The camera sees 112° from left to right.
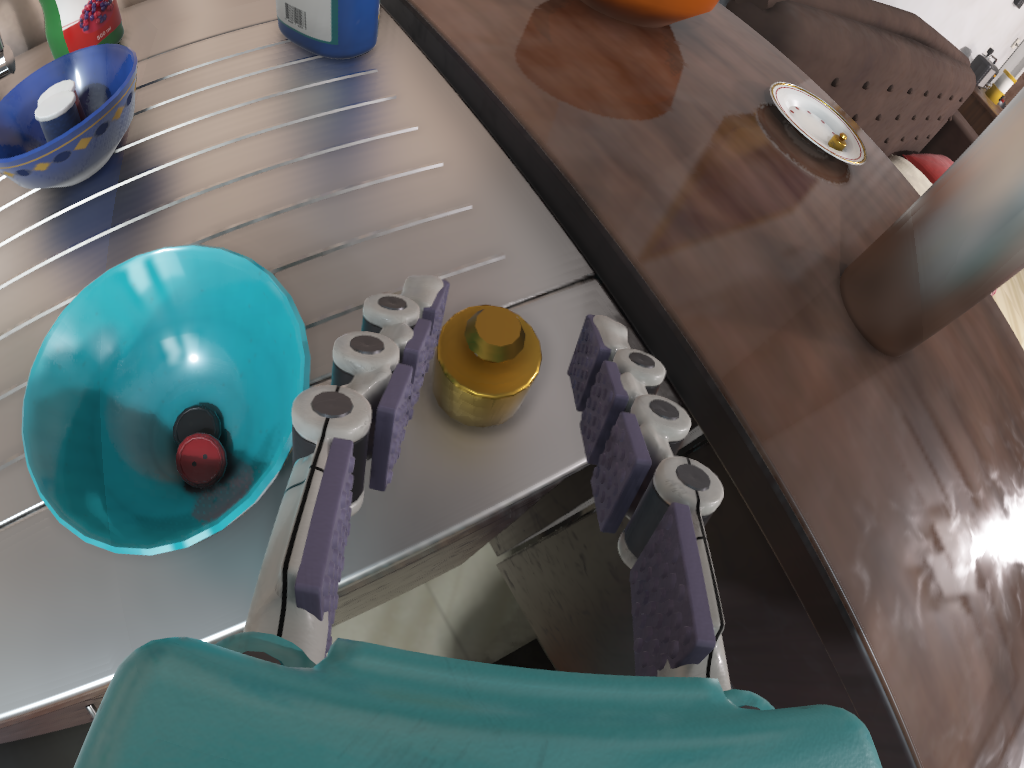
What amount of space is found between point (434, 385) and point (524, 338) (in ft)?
0.163

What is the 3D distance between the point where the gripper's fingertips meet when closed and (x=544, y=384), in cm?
10.6

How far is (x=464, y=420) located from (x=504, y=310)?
56 millimetres

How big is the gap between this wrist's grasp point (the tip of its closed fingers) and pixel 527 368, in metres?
0.065

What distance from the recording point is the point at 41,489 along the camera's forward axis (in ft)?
0.425

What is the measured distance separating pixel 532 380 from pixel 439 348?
40mm

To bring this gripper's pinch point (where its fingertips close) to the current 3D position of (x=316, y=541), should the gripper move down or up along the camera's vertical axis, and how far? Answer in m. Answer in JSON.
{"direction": "down", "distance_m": 0.030}

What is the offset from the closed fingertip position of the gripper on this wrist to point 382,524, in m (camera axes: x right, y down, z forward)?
(-0.054, 0.067, 0.061)

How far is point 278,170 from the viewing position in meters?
0.279

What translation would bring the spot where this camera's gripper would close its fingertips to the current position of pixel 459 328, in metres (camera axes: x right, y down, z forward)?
(-0.021, -0.015, 0.066)

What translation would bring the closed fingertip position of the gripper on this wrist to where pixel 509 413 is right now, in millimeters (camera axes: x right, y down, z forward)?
(-1, 21, 83)

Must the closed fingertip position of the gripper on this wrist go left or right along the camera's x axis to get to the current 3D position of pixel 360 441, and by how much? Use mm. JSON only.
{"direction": "left", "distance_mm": 27}

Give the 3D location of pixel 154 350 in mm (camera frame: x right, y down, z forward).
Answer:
(-163, -15, 200)

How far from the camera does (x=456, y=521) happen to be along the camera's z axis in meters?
0.218

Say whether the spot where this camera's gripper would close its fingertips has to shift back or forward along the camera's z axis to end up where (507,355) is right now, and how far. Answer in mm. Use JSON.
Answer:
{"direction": "forward", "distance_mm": 50}

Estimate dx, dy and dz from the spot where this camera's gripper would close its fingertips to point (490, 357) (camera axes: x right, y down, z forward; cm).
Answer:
(-0.8, -0.2, 4.9)

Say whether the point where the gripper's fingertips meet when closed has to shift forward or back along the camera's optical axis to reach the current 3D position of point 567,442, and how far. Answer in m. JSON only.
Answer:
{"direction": "forward", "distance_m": 0.094}

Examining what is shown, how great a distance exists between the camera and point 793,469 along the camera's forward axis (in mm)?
233

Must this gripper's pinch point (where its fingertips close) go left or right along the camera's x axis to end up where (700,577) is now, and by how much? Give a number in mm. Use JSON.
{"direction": "right", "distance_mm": 31}

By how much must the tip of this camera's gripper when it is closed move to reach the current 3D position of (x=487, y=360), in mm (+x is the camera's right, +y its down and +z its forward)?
(-9, -1, 53)
